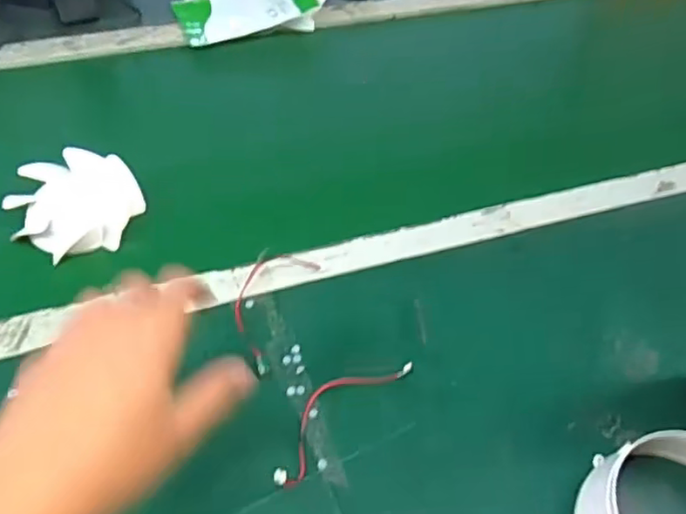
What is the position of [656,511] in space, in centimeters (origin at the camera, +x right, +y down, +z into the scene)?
(21.7, 17.6, 42.2)

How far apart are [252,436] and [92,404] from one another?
7.76 inches

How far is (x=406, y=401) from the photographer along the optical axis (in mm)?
481

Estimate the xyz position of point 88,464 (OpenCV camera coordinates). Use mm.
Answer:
(-105, 86, 262)

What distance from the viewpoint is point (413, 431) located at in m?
0.465

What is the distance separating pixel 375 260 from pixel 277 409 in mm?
174

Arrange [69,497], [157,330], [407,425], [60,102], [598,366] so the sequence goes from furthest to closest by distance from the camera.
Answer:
[60,102], [598,366], [407,425], [157,330], [69,497]

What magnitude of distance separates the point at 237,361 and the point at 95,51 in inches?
23.14

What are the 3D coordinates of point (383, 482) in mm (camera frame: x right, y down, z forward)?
(29, 159, 437)

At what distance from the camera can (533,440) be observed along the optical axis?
18.33 inches

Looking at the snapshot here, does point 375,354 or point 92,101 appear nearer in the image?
point 375,354

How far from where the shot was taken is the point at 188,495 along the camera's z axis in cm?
42.7

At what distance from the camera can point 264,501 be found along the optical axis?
0.423 m

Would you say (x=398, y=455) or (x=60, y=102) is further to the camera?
(x=60, y=102)

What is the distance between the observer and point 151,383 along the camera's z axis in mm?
294

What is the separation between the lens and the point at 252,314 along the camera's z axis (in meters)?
0.521

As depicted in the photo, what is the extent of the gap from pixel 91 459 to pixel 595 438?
36.0 cm

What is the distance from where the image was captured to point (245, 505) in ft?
1.385

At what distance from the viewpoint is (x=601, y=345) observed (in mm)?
529

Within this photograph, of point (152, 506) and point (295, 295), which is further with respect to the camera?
point (295, 295)

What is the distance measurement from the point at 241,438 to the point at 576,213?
1.277 ft

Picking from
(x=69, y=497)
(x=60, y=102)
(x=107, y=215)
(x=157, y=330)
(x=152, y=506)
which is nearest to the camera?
(x=69, y=497)

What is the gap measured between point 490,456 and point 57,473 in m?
0.306
